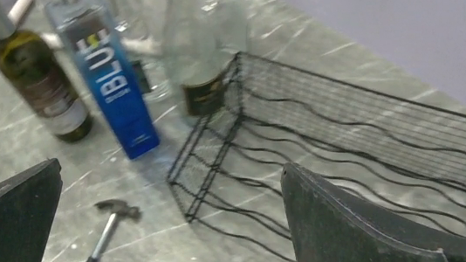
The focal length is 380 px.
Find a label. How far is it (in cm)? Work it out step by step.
Position in the image: (203, 95)
Opposite edges: (186, 103), (223, 91)
Size in the image = sqrt((223 - 186)^2 + (103 - 91)^2) = 39 px
Physical size ≈ 5.8 cm
Distance = focal length * physical size / size in the image = 380 * 5.8 / 39 = 56.5 cm
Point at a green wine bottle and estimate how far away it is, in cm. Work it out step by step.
Position in the image: (31, 71)
Opposite edges: (4, 76), (44, 43)
Size in the image = sqrt((44 - 4)^2 + (76 - 43)^2) = 52 px
Physical size ≈ 6.9 cm
Distance = focal length * physical size / size in the image = 380 * 6.9 / 52 = 50.4 cm
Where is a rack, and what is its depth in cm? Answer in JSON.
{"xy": [442, 165], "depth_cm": 52.3}
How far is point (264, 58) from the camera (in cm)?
67.8
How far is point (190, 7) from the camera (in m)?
0.45
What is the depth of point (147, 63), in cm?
70.9
